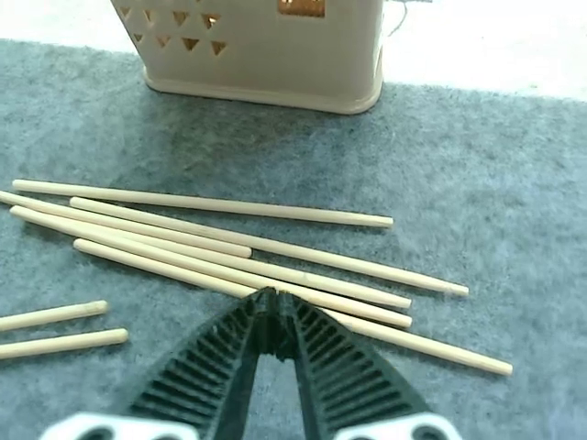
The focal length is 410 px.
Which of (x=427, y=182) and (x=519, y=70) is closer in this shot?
(x=427, y=182)

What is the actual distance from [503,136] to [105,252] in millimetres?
205

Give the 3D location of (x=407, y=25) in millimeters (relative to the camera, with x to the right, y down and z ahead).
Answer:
(66, -125, 267)

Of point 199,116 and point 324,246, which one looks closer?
point 324,246

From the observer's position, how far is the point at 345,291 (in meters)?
0.177

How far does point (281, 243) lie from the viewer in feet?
0.621

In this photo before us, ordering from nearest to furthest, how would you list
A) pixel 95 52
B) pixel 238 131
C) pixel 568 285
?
pixel 568 285 < pixel 238 131 < pixel 95 52

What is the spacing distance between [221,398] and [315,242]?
0.113 m

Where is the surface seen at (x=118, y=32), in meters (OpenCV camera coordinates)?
(-0.125, -0.127, 0.280)

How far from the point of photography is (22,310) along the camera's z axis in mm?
184

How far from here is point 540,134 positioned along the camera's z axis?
0.217 metres

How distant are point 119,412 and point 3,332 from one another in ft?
0.455

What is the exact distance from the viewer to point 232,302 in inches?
7.07

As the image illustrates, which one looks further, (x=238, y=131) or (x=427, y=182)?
(x=238, y=131)

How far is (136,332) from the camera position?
175 mm

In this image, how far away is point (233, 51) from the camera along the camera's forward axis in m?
0.214

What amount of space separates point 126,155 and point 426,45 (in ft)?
0.622

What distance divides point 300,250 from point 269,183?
43 millimetres

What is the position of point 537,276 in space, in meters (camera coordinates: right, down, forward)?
(0.100, 0.024, 0.178)

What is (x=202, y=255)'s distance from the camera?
0.188m

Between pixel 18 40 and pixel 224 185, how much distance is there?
20.1 centimetres

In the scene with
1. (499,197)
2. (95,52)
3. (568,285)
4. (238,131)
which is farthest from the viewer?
(95,52)

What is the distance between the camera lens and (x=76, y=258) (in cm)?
19.5
